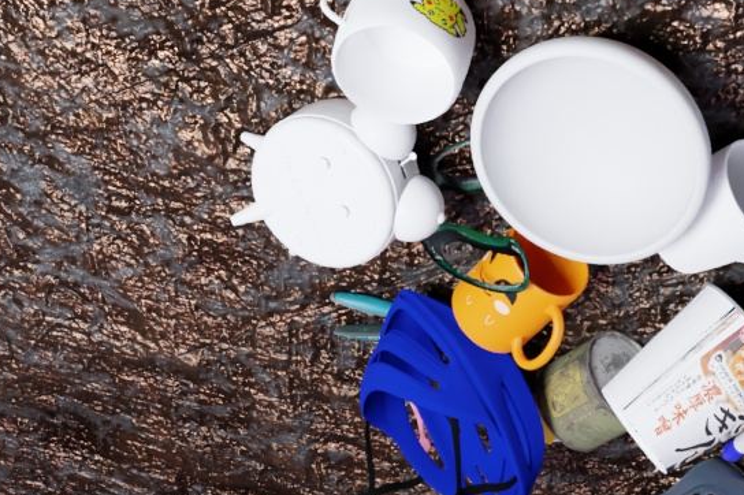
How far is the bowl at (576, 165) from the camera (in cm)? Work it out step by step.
Endpoints: (470, 150), (710, 150)
Actual span ~ 17.5 cm
Span in pixels = 710 - 470 = 240 px
Focal length ~ 1250 px
Distance = focal length * actual span / span in pixels = 1250 * 17.5 / 240 = 91.1 cm
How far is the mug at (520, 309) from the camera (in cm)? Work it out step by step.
Endpoints: (539, 247), (491, 352)
Actual span ~ 9.6 cm
Span in pixels = sqrt((539 - 491)**2 + (352 - 247)**2) = 115 px
Distance = focal length * actual span / span in pixels = 1250 * 9.6 / 115 = 104.3 cm
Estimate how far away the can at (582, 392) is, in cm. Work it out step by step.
Endpoints: (592, 337), (592, 451)
Actual span ~ 10.3 cm
Span in pixels = 451 - 337 = 114 px
Distance = focal length * actual span / span in pixels = 1250 * 10.3 / 114 = 112.9 cm
